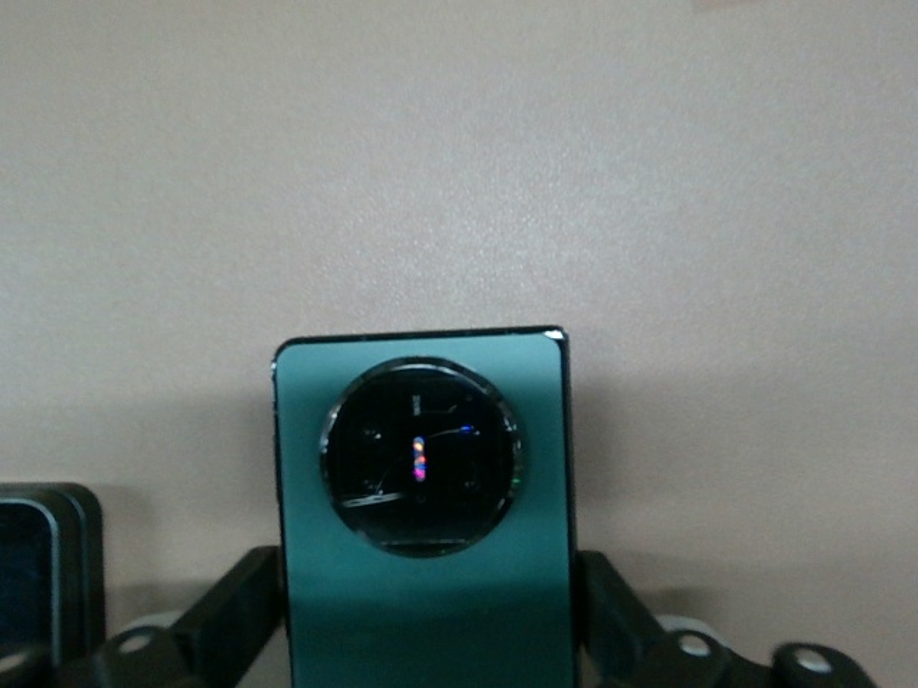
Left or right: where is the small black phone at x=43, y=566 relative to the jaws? left
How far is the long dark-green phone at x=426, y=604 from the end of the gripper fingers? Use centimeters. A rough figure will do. 4 cm
